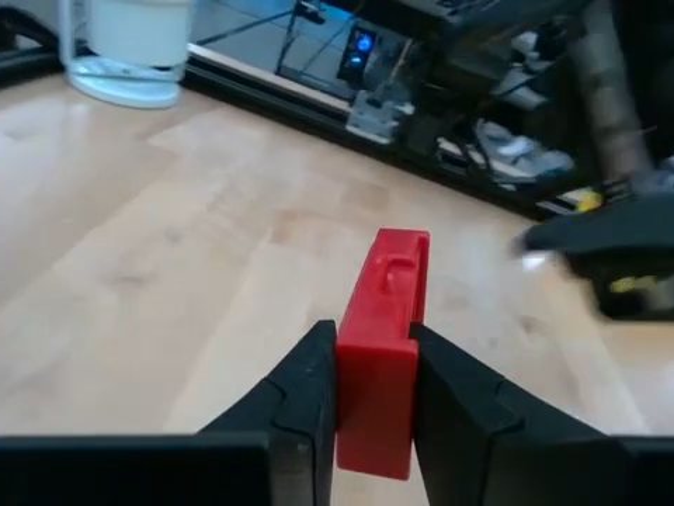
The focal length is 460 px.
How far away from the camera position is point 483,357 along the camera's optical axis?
0.299 metres

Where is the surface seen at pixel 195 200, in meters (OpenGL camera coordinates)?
(-0.104, 0.039, -0.332)

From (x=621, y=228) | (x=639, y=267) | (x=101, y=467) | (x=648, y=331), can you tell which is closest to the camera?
(x=101, y=467)

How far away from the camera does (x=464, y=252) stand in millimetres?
410

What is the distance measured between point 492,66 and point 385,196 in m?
0.178

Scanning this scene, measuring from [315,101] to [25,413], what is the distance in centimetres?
46.4

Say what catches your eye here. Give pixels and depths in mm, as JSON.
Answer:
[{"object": "red block", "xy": [382, 345], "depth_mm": 86}]

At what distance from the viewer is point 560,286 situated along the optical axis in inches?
16.55

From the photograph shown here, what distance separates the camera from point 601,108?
175 mm

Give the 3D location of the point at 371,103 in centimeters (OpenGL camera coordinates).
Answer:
(4.2, 18.6, -57.0)

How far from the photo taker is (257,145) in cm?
44.3

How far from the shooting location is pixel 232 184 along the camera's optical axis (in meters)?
0.367

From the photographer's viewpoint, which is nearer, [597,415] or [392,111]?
[597,415]

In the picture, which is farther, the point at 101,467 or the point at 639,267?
the point at 639,267

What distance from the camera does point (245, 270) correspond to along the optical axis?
0.288 m

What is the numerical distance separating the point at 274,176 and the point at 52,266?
20.7 centimetres

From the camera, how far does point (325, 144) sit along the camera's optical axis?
1.652 ft

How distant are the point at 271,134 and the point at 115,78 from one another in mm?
155
